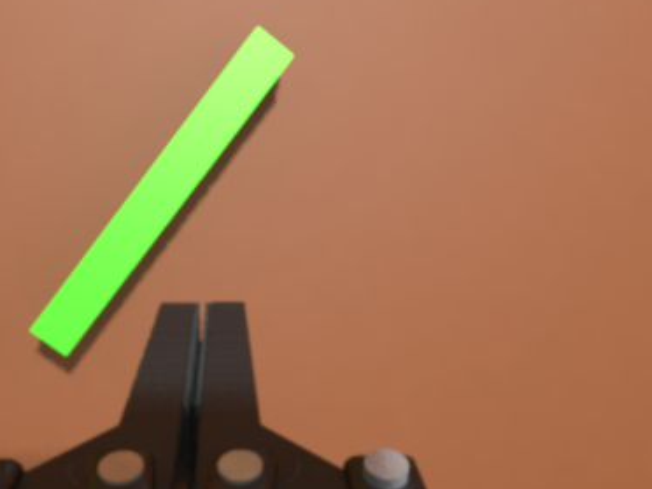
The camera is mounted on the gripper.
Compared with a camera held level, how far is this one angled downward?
78 deg
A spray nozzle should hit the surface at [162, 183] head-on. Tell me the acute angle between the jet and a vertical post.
0 deg
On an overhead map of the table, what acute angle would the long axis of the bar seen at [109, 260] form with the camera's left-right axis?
52 deg
